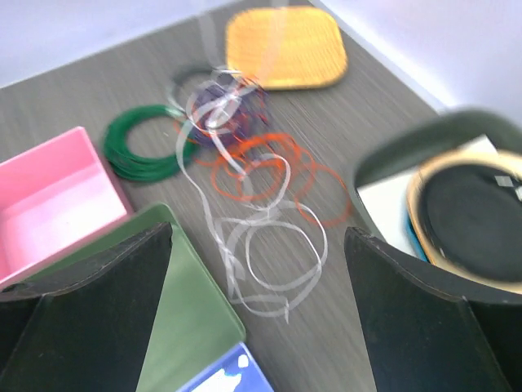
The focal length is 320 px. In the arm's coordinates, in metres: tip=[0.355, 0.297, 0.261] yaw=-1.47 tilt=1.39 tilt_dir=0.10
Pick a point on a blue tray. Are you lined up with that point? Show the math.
Blue tray: pixel (234, 373)
Spot straight below the gripper: (260, 318)
Error right in the image ≈ -0.027 m
Error up in the image ≈ -0.056 m
Image right, in the arm's axes = (cos(yaw), sin(yaw)) = (cos(-1.47), sin(-1.47)) = (0.101, -0.995)
Image up, in the arm's axes = (-sin(yaw), cos(yaw)) = (0.995, 0.101)
Move = error right × image right + error up × image up = -0.027 × (0.101, -0.995) + (-0.056) × (0.995, 0.101) = (-0.058, 0.021) m
Goal = tip + move = (0.355, 0.297) + (-0.058, 0.021) = (0.297, 0.318) m
Distance to move = √((-0.058)² + 0.021²) = 0.062 m
Lined up (within 0.02 m)? 0.062 ≥ 0.02, so no
